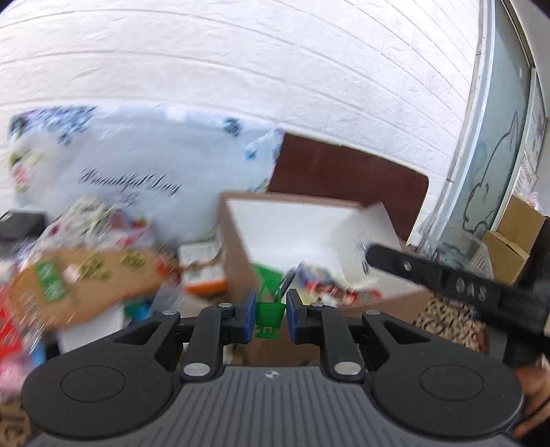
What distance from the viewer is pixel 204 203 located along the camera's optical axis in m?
0.427

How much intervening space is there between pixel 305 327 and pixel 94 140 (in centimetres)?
38.7

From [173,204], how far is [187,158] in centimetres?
8.3

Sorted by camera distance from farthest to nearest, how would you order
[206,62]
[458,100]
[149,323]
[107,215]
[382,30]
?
[458,100] > [382,30] > [206,62] > [107,215] > [149,323]

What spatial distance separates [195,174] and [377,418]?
1.334 feet

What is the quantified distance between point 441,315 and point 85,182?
0.731 m

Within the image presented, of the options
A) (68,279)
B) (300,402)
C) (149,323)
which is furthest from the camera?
(68,279)

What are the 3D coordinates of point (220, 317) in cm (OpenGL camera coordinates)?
(-1.9, -3.3, -9.3)

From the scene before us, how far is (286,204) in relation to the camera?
1.565 ft

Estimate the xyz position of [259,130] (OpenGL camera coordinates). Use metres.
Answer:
(-0.019, 0.169, -0.398)

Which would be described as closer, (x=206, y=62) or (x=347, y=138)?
(x=206, y=62)

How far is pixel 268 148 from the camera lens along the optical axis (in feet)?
1.375

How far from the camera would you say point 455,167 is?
72.0 cm

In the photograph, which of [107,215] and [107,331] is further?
[107,215]

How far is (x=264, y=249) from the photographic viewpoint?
51.7 centimetres

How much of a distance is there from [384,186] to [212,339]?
1.922 ft

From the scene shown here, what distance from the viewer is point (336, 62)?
0.410 m

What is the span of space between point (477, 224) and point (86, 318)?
1.588 metres

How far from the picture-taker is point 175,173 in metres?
0.382

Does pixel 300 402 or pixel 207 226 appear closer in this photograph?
pixel 300 402

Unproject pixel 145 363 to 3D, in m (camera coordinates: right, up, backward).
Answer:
(-0.034, -0.036, -0.058)

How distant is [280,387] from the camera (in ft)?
0.175

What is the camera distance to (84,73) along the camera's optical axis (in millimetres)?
254
